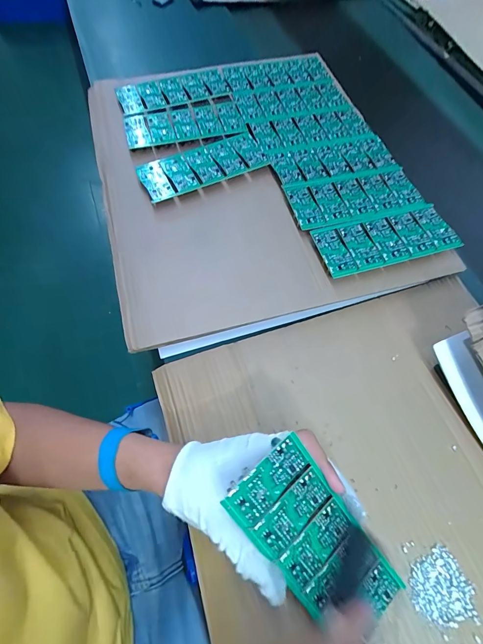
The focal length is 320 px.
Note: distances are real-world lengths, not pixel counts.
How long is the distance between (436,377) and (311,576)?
9.59 inches

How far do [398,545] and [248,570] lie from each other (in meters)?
0.15

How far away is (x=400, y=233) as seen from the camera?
1.359 ft

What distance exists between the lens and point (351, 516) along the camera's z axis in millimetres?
271

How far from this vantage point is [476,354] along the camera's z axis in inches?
12.18

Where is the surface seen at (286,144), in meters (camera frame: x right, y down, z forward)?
(0.068, -0.267, 0.486)

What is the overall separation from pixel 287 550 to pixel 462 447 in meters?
0.21

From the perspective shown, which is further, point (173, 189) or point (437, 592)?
point (173, 189)

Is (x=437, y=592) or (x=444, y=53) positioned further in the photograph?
(x=444, y=53)

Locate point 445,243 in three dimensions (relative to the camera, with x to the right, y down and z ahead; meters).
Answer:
(0.257, -0.099, 0.407)

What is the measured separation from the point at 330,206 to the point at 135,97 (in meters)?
0.37

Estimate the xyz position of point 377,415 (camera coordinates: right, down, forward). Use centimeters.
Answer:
(14.3, 9.9, 34.1)

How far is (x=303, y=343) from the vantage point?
1.230ft

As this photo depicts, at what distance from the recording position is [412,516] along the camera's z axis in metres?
0.31

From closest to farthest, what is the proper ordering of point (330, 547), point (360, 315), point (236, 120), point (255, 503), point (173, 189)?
point (255, 503) → point (330, 547) → point (360, 315) → point (173, 189) → point (236, 120)

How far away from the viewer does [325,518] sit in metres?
0.26

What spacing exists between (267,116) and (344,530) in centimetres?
55.8

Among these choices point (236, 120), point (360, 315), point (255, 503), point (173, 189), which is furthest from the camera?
point (236, 120)

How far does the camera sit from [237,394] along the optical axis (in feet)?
1.16

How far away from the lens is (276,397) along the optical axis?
0.35 metres

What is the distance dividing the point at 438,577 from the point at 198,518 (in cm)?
22.4

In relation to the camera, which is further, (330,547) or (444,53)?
(444,53)

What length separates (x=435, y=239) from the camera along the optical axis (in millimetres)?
409
